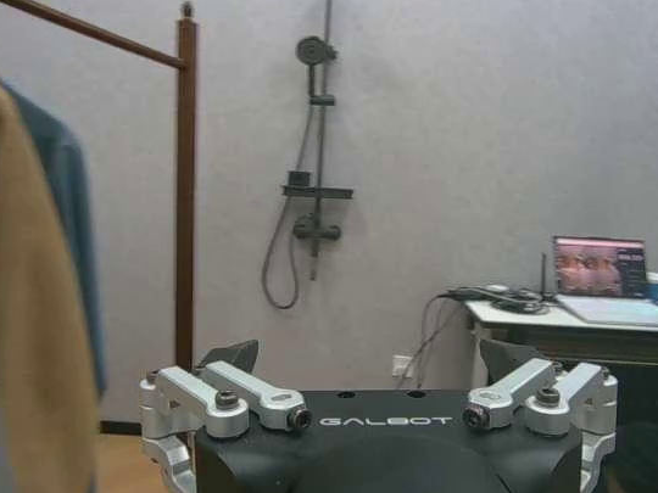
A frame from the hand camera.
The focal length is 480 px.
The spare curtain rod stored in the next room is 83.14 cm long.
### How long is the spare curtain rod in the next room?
The spare curtain rod is 83.14 cm long.

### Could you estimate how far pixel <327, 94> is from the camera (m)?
Looking through the camera, pixel <327, 94> is about 1.89m away.

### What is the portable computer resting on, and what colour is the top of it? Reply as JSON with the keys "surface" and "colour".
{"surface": "table", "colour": "white"}

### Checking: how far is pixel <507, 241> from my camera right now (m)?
Pixel <507, 241> appears at a camera distance of 1.98m.

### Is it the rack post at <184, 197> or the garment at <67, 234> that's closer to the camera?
Looking at the rack post at <184, 197> and the garment at <67, 234>, what sits nearer the lens is the garment.

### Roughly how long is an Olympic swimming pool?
50 metres

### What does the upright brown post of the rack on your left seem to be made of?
Dark brown wood

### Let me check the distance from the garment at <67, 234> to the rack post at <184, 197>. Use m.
In the real scene, the garment at <67, 234> and the rack post at <184, 197> are separated by 0.52m, point to point.

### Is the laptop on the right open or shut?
The laptop is open, with its screen lit up.

